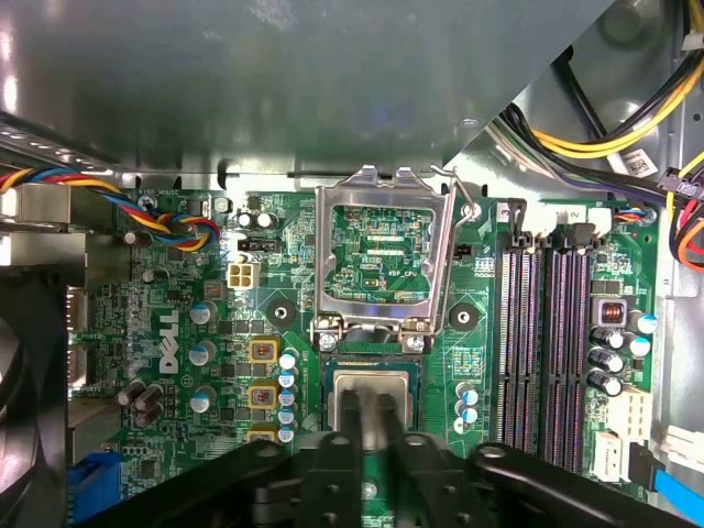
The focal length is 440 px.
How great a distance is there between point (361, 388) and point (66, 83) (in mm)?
136

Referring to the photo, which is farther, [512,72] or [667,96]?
[667,96]

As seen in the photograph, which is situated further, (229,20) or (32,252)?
(32,252)

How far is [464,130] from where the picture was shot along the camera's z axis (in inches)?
4.61

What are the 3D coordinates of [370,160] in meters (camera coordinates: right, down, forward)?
(0.007, -0.041, 0.158)

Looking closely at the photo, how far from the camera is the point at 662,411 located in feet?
0.64

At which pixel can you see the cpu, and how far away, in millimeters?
[374,380], 175 millimeters

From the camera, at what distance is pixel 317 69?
81 mm

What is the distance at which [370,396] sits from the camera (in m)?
0.16

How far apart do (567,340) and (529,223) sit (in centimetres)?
5.0

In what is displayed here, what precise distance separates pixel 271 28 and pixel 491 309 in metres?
0.14

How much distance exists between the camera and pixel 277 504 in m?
0.10

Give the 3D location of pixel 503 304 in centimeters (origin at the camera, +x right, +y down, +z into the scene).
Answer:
(6.2, 1.3, 17.6)

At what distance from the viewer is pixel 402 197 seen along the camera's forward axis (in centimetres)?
15.0

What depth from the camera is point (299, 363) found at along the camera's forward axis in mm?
180

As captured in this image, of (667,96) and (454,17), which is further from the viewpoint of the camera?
(667,96)

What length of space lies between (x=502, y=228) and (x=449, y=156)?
0.04 m

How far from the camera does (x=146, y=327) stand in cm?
18.0
